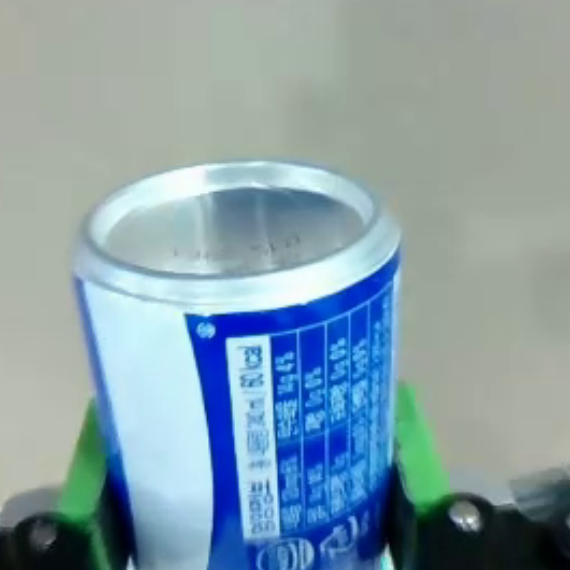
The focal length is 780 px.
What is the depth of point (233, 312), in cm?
9.5
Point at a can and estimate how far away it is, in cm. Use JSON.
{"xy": [237, 285], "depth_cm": 9.6}
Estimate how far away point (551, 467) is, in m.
0.40
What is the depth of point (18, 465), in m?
0.43
